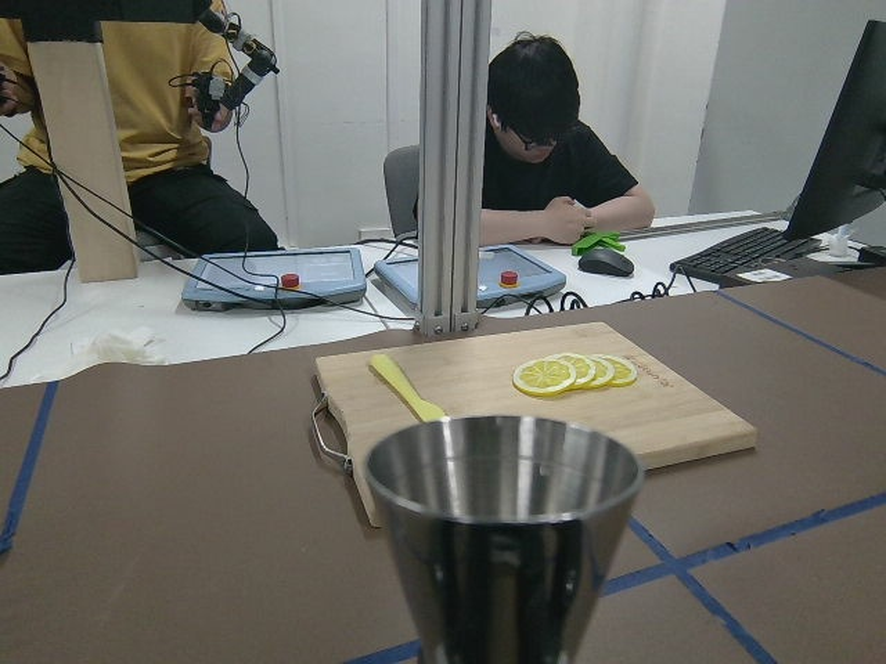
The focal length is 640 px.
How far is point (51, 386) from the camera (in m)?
0.60
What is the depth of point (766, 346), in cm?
72.7
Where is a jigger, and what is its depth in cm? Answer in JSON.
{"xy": [463, 538], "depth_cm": 9.3}
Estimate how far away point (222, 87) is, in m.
1.20
